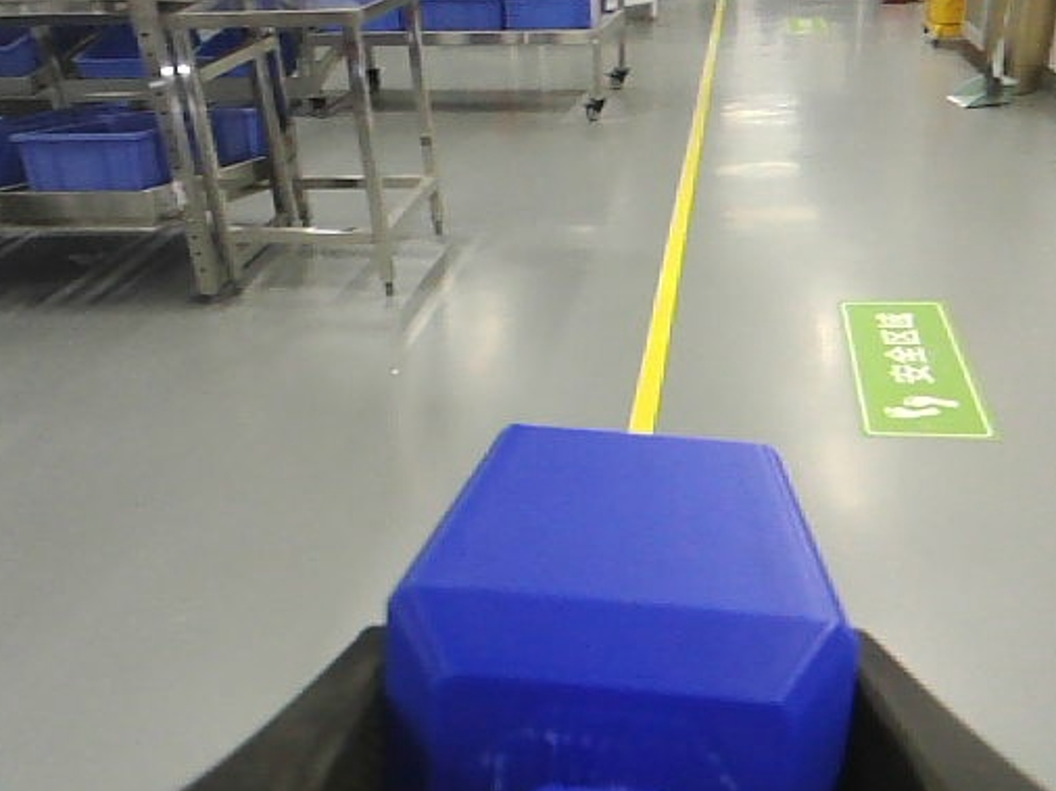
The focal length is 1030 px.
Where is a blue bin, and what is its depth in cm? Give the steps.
Pixel: (616, 625)
Edge pixels: (388, 702), (847, 706)
Size in the image = √((847 − 388)² + (706 − 702)²) = 459 px
Physical size ≈ 4.3 cm
Distance = focal length × physical size ÷ size in the image = 1030 × 4.3 ÷ 459 = 9.6 cm
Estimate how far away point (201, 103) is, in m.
2.815
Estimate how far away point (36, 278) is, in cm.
323.8
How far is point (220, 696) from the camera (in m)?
1.565
